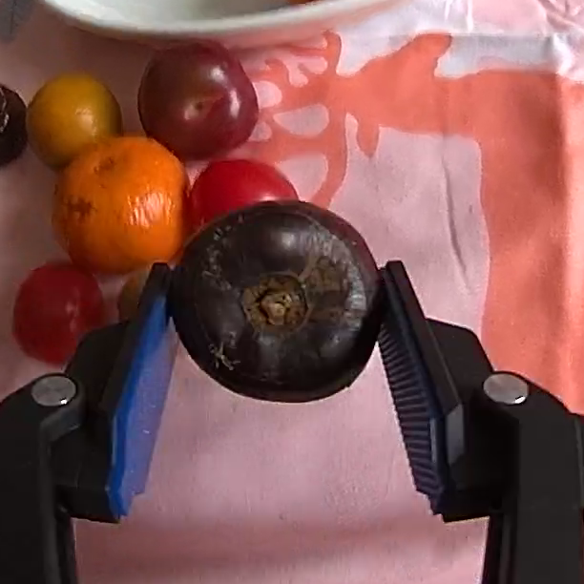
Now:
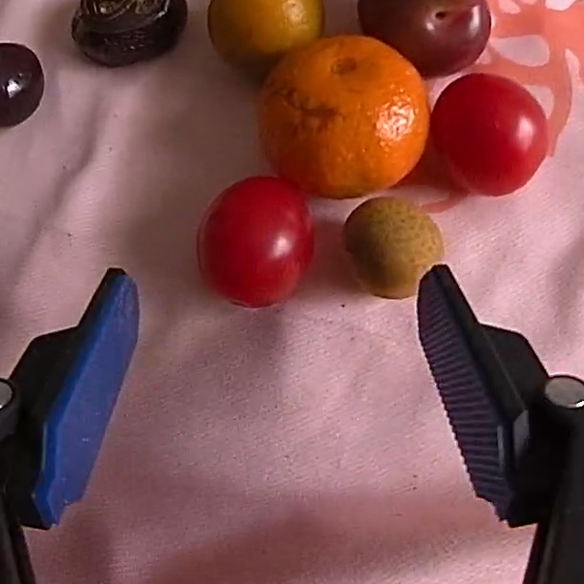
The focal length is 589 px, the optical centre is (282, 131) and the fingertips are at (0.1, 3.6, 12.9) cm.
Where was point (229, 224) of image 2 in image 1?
[27, 301]
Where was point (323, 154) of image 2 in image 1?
[86, 241]
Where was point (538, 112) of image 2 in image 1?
[283, 183]
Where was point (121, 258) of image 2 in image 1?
out of view
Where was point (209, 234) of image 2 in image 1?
[17, 311]
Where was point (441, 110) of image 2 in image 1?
[194, 192]
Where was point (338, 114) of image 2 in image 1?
[92, 207]
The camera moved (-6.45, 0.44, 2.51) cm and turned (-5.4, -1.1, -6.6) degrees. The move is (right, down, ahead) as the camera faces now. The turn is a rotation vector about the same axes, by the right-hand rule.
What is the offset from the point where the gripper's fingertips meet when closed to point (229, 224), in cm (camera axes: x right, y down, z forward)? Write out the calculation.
Match in image 1: (27, 301)
Lens distortion: too large to triangulate
Depth ~ 13.8 cm
Right of the camera = (x - centre x) * depth / focal length = (229 - 282) * 13.8 / 589 = -1.2 cm
Down from the camera = (y - centre y) * depth / focal length = (224 - 131) * 13.8 / 589 = 2.2 cm
From the fingertips = (right, down, depth) - fingertips = (-1.2, 2.2, 13.8) - (0.1, 3.6, 12.9) = (-1.3, -1.4, 0.9) cm
Between the fingers? maybe
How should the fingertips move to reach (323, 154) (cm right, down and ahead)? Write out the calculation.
Match in image 1: (86, 241)
Lens distortion: small
With the camera's turn undone = (86, 241) rotated by (5.4, 1.1, 6.6) degrees = (93, 162)
Shift in x = 93 - 323 = -230 px
Pixels from centre = 93 - 282 = -189 px
Depth = (focal length * move right - pixels from centre * move ahead) / shift = (589 * (-6.45) - (-189) * 2.51) / (-230) = (-3799.05 - (-474.39)) / (-230) = -3324.66 / (-230) = 14.5 cm
Right of the camera = (x - centre x) * depth / focal length = (323 - 282) * 14.5 / 589 = 1.0 cm
Down from the camera = (y - centre y) * depth / focal length = (154 - 131) * 14.5 / 589 = 0.6 cm
From the fingertips = (right, down, depth) - fingertips = (1.0, 0.6, 14.5) - (0.1, 3.6, 12.9) = (0.9, -3.0, 1.6) cm
Between the fingers? no
